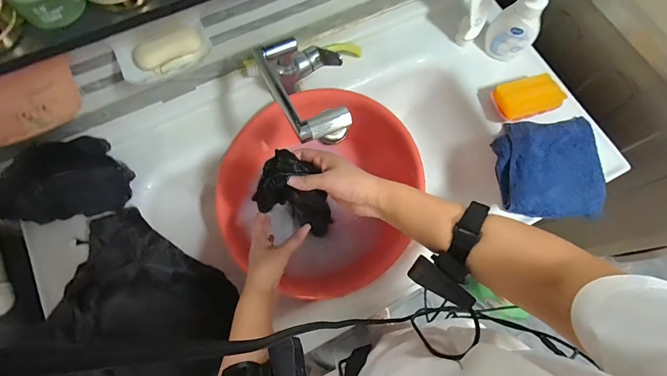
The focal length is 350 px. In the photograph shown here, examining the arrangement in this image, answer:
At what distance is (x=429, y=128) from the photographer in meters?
0.77

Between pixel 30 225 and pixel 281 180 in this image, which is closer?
pixel 281 180

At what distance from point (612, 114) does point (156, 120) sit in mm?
945

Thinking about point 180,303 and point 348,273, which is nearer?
point 180,303

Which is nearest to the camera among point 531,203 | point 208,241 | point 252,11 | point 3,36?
point 3,36

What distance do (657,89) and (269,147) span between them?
28.04 inches

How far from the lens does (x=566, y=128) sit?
2.142 ft

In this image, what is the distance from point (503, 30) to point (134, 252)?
0.77m

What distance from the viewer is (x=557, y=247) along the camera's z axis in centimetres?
32.8

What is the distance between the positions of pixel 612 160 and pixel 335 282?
0.59 metres

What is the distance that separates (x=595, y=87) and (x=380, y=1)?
1.620 ft

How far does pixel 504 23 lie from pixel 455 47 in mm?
105

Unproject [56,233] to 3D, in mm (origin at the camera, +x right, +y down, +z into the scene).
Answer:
(-465, 77, 582)

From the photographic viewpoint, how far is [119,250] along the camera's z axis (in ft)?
1.85

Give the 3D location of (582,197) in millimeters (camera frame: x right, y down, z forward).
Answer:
(443, 16, 618)

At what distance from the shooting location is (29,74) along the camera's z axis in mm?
531

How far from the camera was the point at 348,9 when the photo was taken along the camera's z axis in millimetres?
667

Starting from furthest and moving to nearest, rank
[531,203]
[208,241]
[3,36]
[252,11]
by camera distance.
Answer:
[208,241] → [531,203] → [252,11] → [3,36]

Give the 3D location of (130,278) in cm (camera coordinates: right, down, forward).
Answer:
(-32.1, 14.3, 55.1)

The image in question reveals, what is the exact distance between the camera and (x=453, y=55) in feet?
2.43

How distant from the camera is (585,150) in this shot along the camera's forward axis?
0.64 meters

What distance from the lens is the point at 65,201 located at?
0.56m

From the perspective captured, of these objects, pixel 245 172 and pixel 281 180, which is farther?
pixel 245 172
